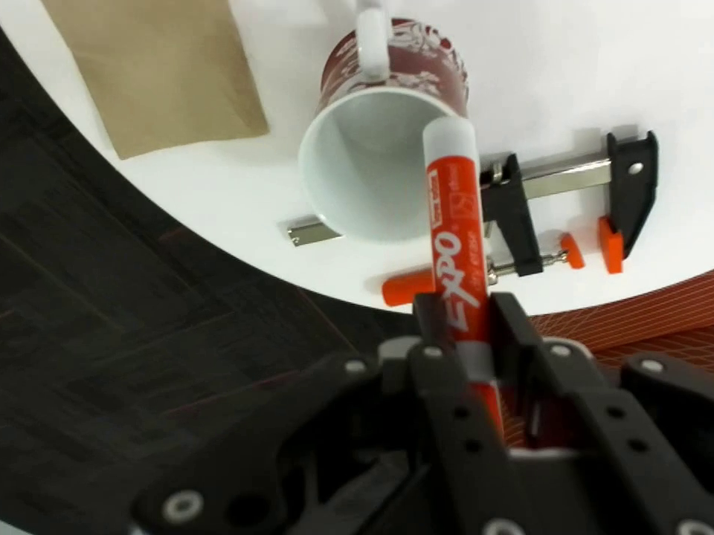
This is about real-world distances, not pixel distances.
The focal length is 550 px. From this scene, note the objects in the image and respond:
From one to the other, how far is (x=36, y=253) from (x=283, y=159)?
145.1 cm

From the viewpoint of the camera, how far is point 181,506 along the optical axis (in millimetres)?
82

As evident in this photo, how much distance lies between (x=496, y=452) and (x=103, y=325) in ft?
6.207

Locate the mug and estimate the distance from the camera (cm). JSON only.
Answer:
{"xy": [433, 70], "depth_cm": 27.4}

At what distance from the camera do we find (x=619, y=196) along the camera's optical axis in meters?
0.357

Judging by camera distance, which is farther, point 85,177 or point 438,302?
point 85,177

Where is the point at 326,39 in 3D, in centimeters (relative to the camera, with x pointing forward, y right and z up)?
(32.1, -1.8, 13.4)

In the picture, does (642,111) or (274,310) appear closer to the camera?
(642,111)

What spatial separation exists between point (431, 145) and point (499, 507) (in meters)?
0.139

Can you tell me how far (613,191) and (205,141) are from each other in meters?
0.276

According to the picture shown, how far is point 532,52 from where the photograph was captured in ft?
1.040

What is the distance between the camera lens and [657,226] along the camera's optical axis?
395mm

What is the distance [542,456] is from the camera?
0.312 feet

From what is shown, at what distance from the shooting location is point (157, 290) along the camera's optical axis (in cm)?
164.0

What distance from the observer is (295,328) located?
1.732 meters

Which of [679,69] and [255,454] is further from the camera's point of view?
[679,69]

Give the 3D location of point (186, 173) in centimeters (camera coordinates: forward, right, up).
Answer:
(39.6, -12.3, 6.8)

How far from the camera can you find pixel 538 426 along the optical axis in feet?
0.414
